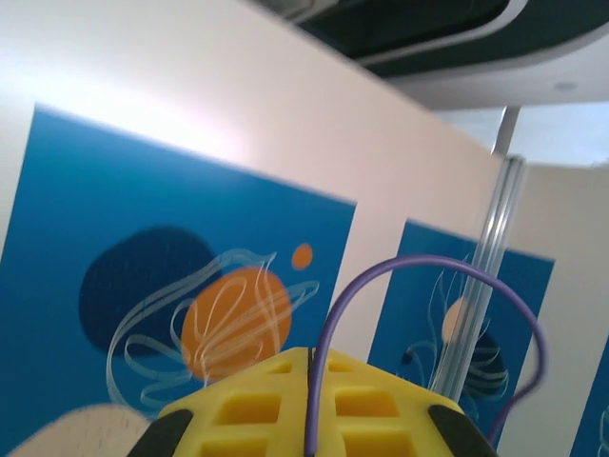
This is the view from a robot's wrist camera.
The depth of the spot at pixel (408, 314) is 0.72 m.
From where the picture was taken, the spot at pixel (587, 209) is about 0.70 m away.
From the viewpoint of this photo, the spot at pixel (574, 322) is 0.68 m away.
